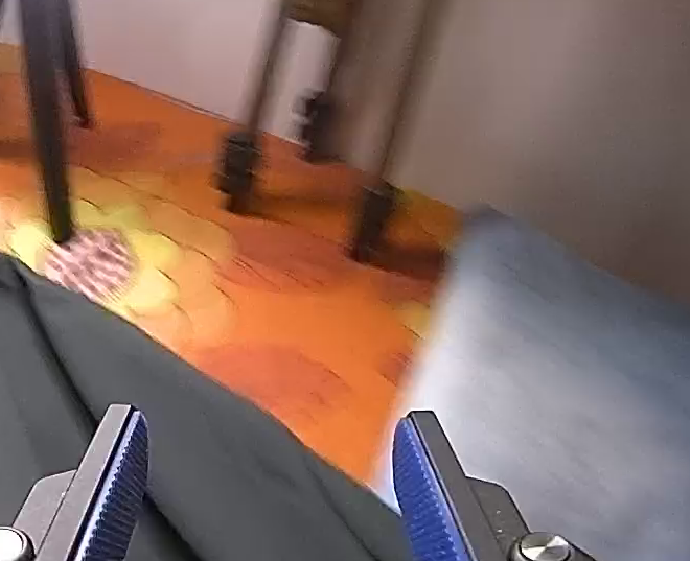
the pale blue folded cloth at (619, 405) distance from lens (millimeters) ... 324
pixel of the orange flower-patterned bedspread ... (262, 312)
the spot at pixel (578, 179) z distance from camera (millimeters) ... 413
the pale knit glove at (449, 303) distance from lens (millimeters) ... Pale knit glove not visible
